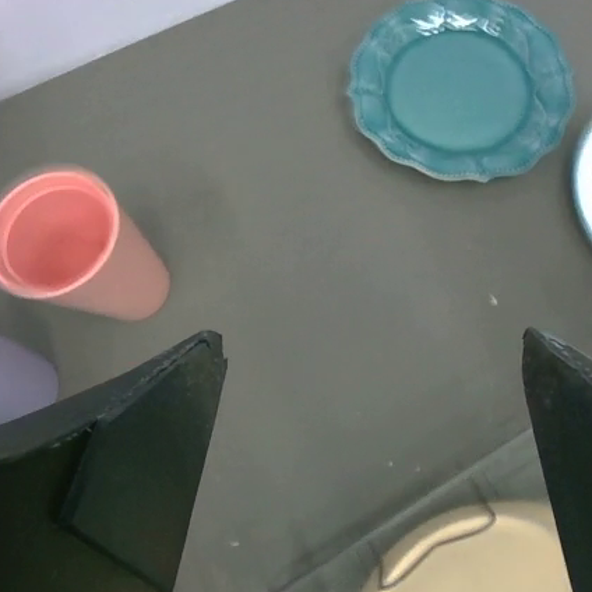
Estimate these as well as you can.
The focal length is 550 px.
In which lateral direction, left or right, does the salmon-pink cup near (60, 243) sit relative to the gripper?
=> left
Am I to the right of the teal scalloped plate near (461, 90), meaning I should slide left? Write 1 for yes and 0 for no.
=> 0
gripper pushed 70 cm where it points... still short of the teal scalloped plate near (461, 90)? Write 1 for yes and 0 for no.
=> 0
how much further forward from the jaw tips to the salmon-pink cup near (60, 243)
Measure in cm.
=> 17.9
